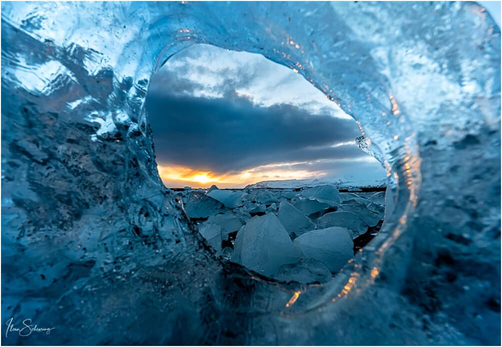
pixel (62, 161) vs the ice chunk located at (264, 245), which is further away the ice chunk located at (264, 245)
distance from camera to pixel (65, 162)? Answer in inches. 57.4 inches
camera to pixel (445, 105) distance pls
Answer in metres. 1.221 metres
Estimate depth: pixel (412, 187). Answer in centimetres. 125.8 centimetres
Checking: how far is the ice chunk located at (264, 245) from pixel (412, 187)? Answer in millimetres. 977 millimetres
